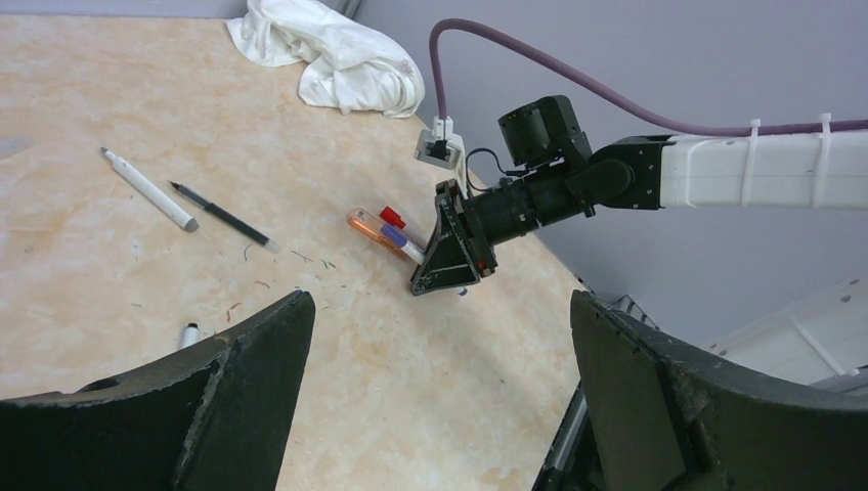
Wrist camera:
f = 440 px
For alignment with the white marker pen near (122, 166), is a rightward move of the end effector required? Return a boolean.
false

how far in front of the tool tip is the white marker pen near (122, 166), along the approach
9.0 in

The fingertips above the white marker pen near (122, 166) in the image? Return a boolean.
false

